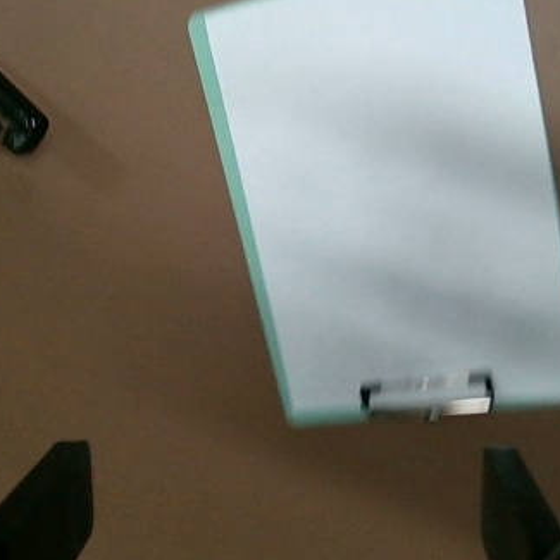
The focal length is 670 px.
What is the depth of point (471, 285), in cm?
44.8
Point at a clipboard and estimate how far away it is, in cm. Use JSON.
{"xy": [373, 88], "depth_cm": 44.0}
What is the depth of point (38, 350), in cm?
56.9
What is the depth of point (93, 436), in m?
0.57
